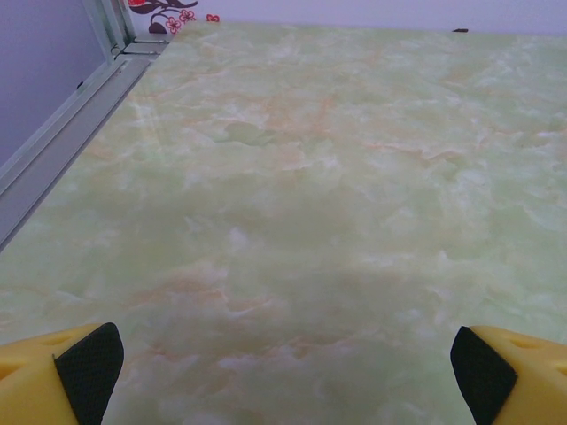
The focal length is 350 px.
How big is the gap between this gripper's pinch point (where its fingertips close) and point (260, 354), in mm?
74

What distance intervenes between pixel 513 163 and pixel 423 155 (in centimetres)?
6.2

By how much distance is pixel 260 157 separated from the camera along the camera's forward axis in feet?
0.817

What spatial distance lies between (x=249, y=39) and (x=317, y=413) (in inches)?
14.41

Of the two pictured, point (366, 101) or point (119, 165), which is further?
point (366, 101)

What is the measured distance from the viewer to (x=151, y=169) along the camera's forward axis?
242 mm

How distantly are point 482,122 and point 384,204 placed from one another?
0.128 metres

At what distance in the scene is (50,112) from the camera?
0.347 meters

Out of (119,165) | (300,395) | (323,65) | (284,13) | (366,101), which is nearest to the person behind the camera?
(300,395)

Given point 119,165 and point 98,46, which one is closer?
point 119,165

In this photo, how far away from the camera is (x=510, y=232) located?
0.203 meters

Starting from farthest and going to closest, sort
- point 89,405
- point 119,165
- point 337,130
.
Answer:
1. point 337,130
2. point 119,165
3. point 89,405

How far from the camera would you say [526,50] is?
35.4cm

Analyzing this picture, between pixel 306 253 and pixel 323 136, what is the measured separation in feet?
0.352

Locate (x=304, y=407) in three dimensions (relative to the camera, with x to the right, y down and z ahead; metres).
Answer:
(0.009, 0.082, 0.144)

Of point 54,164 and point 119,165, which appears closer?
point 119,165

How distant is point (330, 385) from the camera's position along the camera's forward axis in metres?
0.150

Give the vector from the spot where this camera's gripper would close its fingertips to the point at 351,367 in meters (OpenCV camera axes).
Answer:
(0.029, 0.040, 0.059)

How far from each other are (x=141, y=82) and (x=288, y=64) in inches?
5.54

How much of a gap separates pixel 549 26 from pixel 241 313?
44.6 cm

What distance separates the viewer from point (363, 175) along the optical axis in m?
0.235

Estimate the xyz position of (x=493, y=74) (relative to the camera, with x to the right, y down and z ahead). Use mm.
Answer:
(197, -129, 323)

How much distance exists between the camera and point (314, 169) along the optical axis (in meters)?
0.240

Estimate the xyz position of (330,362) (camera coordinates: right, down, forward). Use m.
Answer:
(0.021, 0.068, 0.156)

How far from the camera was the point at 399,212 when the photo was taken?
0.700 feet

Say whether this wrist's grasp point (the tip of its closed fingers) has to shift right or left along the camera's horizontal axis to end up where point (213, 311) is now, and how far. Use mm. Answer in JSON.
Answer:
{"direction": "left", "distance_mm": 36}

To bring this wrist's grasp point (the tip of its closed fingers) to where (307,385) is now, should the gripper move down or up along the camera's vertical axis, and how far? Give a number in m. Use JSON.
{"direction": "down", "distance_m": 0.045}
